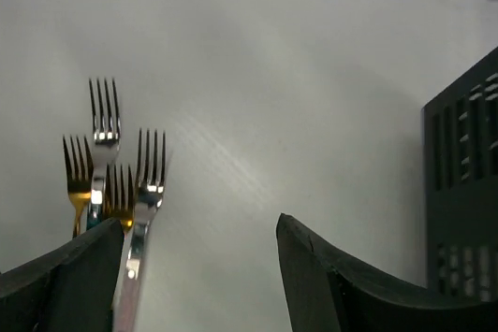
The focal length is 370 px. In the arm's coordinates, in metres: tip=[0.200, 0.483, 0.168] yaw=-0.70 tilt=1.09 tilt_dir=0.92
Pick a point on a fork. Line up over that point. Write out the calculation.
Fork: at (78, 170)
Where the gripper would land: (223, 241)
Error right in the image ≈ -0.118 m
Error up in the image ≈ 0.058 m
Image right, in the arm's axes = (cos(yaw), sin(yaw)) = (cos(-0.70), sin(-0.70)) = (0.765, -0.644)
Image up, in the arm's axes = (-sin(yaw), cos(yaw)) = (0.644, 0.765)
Move = error right * image right + error up * image up = -0.118 * (0.765, -0.644) + 0.058 * (0.644, 0.765) = (-0.053, 0.120) m
Goal = tip + move = (0.200, 0.483) + (-0.053, 0.120) = (0.147, 0.603) m
Length of the move = sqrt((-0.053)^2 + 0.120^2) = 0.131 m
Lined up to begin with (within 0.02 m)? 0.131 >= 0.02, so no
